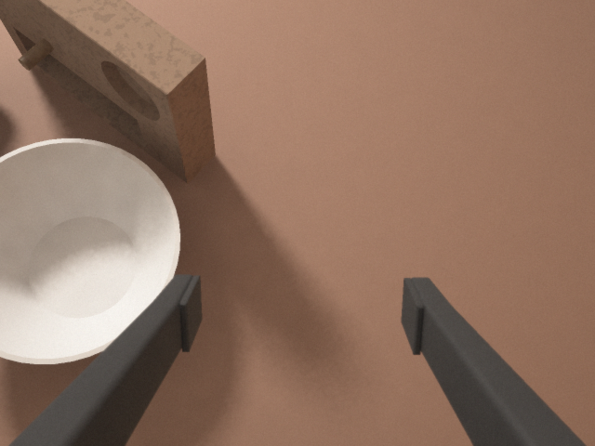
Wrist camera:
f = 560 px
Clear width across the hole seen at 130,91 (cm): 4 cm
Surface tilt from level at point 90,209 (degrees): 52°
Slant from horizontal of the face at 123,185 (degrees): 57°
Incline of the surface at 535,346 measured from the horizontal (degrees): 0°
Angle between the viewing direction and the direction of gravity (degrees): 20°
